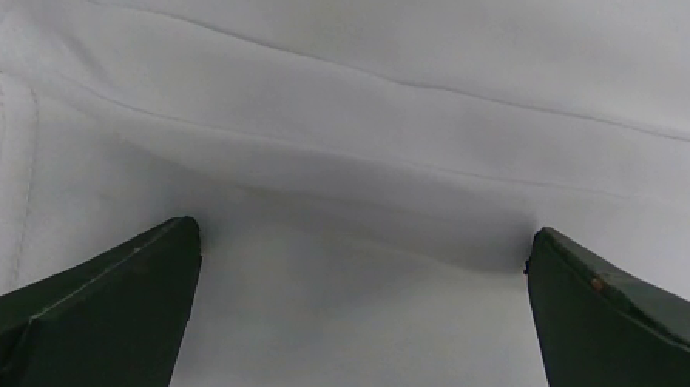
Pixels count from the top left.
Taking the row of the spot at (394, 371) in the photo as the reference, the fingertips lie above it.
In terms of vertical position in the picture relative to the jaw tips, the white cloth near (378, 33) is further up.
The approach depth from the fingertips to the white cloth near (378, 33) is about 3.6 cm.
